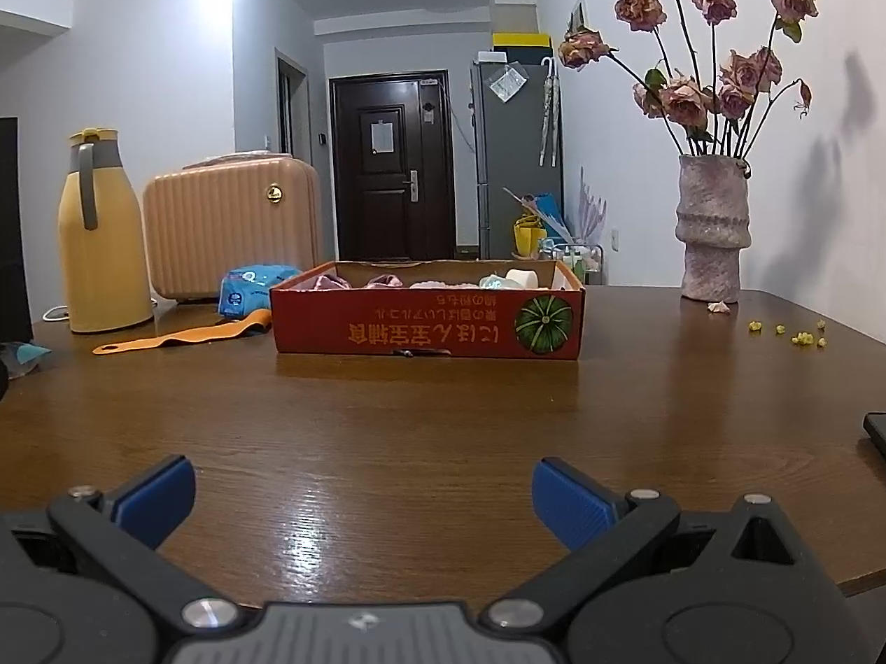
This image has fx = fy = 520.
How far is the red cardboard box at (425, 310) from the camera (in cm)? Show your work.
Physical size ≈ 32.0 cm
Endpoints: (272, 310), (583, 310)
Apparent size = 583 − 272 = 311 px
Distance = focal length × physical size ÷ apparent size = 520 × 32.0 ÷ 311 = 53.5 cm
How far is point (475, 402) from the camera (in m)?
0.41
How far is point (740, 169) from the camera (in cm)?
63.3
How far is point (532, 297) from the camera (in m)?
0.48
